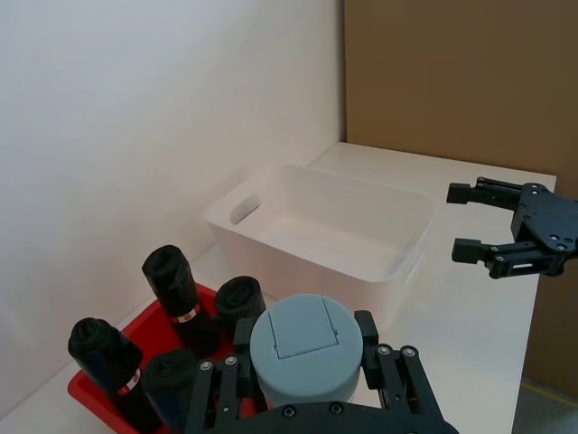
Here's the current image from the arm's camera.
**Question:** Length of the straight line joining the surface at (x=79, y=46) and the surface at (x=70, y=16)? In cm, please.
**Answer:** 2.9

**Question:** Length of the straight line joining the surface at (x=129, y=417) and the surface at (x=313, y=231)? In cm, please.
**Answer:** 39.1

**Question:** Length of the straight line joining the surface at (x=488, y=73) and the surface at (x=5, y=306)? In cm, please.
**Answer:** 85.3

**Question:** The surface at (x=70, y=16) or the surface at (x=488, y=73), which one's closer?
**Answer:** surface at (x=70, y=16)

